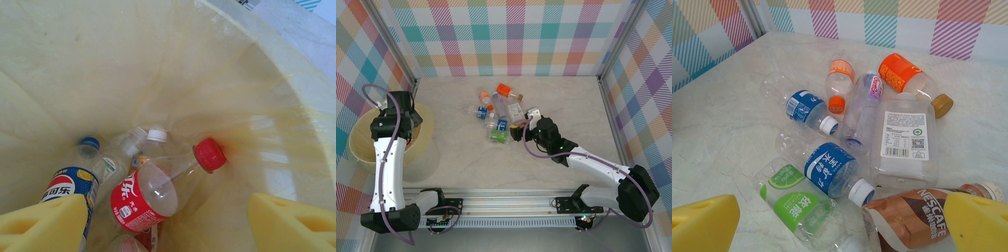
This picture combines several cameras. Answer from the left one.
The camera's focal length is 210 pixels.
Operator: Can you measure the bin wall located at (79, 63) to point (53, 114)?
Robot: 7.8 centimeters
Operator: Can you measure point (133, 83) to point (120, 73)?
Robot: 1.8 centimeters
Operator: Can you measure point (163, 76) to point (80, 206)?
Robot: 14.6 centimeters
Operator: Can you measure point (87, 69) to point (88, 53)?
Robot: 2.3 centimeters
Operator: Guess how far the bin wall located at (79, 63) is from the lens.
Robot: 20.1 centimeters
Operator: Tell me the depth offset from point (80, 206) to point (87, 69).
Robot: 12.2 centimeters
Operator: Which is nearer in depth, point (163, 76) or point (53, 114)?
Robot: Point (163, 76)
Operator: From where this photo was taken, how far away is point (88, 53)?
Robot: 19.2 centimeters
